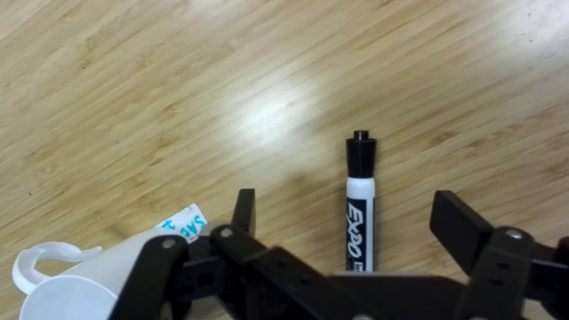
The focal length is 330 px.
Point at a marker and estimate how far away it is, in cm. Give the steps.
Pixel: (360, 145)
Edge pixels: (346, 201), (374, 201)
Size in pixels = 374 - 346 = 28 px
True size ≈ 1.6 cm
Distance from the camera = focal length · true size / size in pixels = 330 · 1.6 / 28 = 18.9 cm
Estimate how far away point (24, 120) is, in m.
0.24
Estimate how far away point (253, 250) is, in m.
0.10
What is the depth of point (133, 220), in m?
0.24
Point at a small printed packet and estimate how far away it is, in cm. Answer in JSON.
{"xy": [184, 225], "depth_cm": 23.2}
